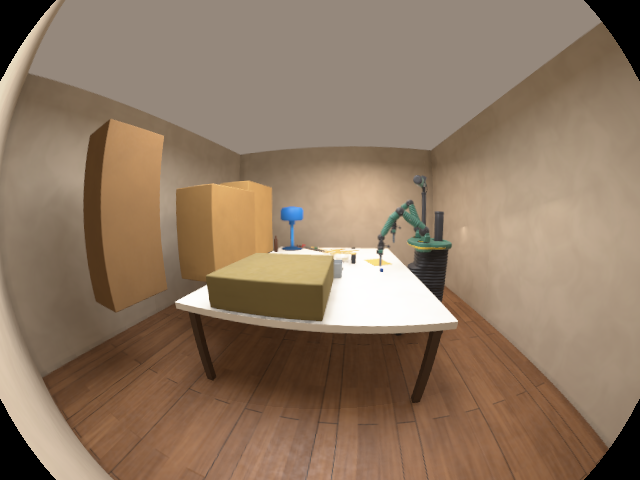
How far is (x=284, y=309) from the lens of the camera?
111.7 cm

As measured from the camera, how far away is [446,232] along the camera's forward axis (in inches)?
142.04

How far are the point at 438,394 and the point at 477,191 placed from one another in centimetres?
264.6

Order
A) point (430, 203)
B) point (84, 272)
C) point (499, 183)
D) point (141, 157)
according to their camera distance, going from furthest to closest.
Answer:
point (430, 203) > point (499, 183) > point (84, 272) > point (141, 157)

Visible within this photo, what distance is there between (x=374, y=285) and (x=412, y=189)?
341.0 centimetres

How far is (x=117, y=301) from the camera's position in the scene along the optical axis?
91.2 centimetres

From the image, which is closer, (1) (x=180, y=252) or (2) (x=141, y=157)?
(2) (x=141, y=157)

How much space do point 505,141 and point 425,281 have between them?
1934mm

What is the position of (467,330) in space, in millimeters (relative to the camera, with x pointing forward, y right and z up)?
(1973, 1747, -1072)

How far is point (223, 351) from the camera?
1785mm

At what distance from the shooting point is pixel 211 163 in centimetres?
364.2

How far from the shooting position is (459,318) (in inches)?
89.98

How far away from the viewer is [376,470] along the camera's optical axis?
0.647m

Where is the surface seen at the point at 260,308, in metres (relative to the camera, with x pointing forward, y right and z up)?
(1.137, -0.335, -0.385)

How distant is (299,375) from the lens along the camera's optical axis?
154.7cm

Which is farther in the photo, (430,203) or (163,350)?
(430,203)

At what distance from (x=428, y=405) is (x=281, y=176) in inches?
186.82

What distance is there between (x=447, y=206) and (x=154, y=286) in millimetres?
4417

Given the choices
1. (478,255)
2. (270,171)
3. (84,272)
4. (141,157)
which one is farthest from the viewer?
(270,171)

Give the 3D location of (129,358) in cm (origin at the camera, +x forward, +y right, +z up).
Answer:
(129.1, -188.0, -116.9)

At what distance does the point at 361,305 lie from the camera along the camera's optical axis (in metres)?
1.304

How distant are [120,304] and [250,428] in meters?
1.167
